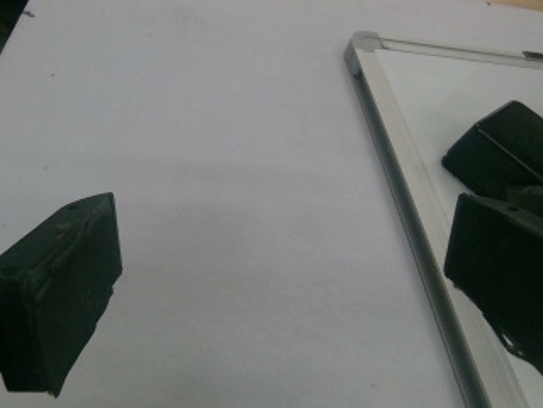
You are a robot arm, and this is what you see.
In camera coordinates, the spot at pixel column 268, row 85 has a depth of 24 cm.
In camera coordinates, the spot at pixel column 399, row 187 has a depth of 21 cm.
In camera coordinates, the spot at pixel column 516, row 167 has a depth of 20 cm.
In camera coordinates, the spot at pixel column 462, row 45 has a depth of 30 cm.
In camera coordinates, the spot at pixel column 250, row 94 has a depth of 23 cm.
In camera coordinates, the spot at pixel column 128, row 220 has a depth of 16 cm.
